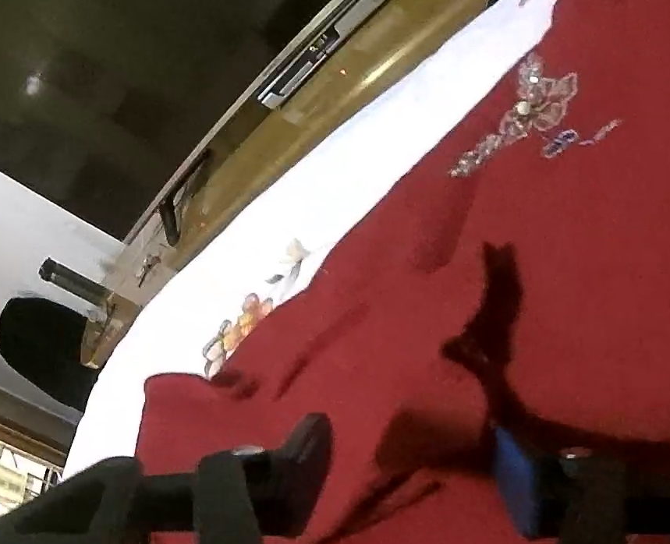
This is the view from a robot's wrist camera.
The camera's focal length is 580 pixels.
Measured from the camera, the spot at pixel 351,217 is 309 mm away.
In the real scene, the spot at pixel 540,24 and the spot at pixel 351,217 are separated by 142 mm, point to point.
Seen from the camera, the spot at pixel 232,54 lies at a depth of 839 mm.
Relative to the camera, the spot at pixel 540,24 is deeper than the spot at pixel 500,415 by 94 mm.
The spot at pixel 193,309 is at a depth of 447 mm.
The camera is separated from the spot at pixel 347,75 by 767 mm.
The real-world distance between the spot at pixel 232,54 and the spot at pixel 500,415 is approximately 805 mm.
